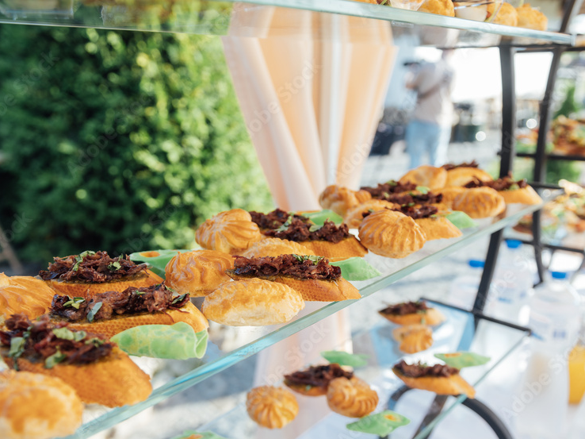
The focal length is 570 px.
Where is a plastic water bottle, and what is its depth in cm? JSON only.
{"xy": [548, 359], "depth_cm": 103.6}
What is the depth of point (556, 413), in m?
1.017
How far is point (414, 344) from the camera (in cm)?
93.9
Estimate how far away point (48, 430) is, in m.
0.415
